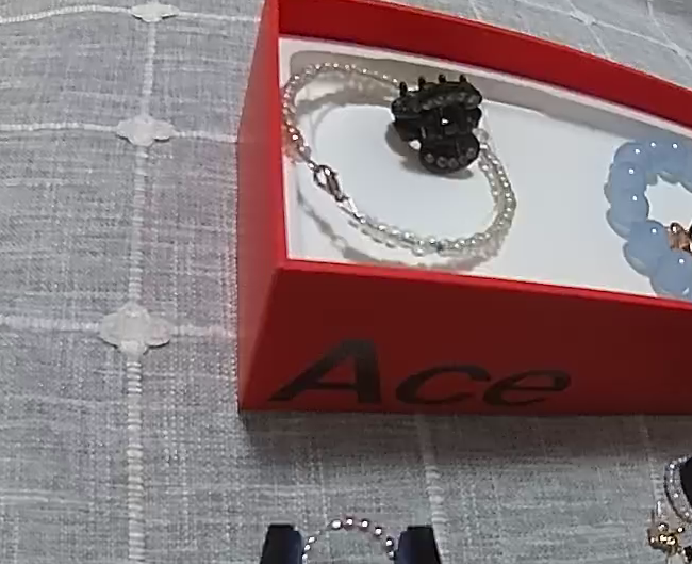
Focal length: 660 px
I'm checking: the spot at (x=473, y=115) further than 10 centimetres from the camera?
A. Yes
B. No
A
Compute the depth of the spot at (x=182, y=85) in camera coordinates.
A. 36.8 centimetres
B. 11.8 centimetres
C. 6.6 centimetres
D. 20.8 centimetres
D
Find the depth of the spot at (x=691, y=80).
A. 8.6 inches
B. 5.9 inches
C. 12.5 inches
C
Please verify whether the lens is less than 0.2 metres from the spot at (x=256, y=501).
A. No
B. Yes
B
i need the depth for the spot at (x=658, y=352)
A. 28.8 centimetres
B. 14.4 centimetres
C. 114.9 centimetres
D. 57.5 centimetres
B
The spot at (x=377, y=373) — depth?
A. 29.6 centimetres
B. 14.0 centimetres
B
